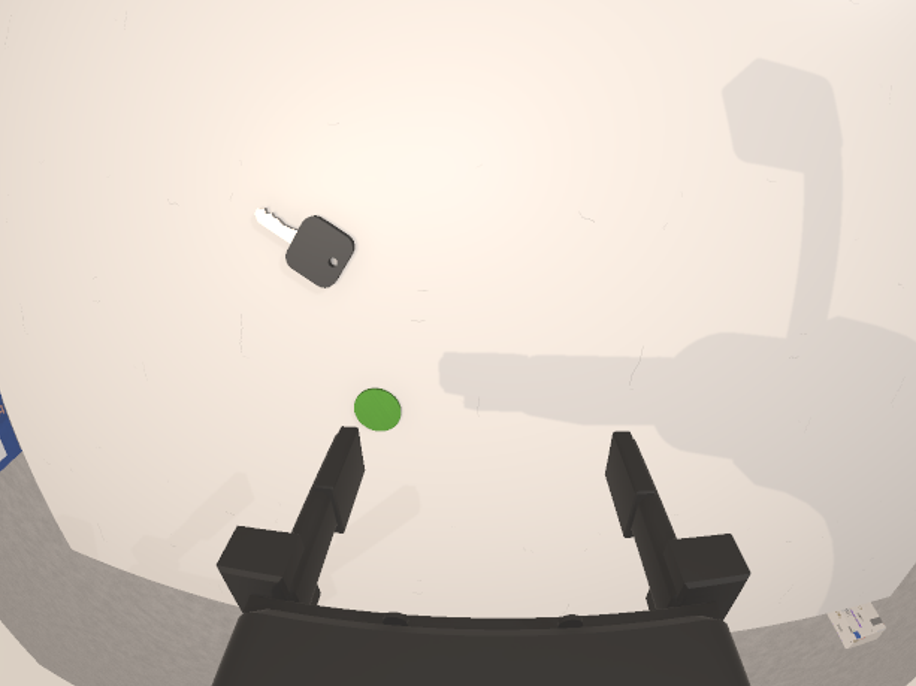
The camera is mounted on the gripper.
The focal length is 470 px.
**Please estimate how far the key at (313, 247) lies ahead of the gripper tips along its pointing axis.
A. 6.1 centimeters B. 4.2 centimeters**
A.

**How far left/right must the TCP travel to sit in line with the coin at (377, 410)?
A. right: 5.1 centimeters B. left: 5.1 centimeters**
B.

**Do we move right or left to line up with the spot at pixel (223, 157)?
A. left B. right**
A.

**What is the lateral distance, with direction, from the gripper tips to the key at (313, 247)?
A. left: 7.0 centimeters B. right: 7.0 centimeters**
A.

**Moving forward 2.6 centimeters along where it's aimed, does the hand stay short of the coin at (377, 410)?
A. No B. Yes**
B.

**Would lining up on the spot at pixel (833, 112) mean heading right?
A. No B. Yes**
B.

